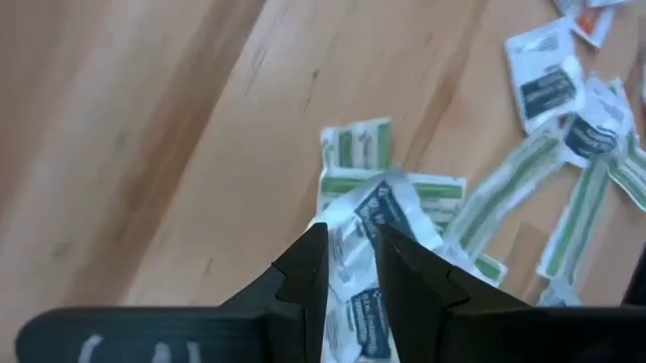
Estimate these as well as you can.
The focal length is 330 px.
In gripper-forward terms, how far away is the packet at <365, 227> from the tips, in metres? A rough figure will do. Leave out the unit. 0.03
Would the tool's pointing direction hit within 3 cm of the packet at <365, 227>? yes
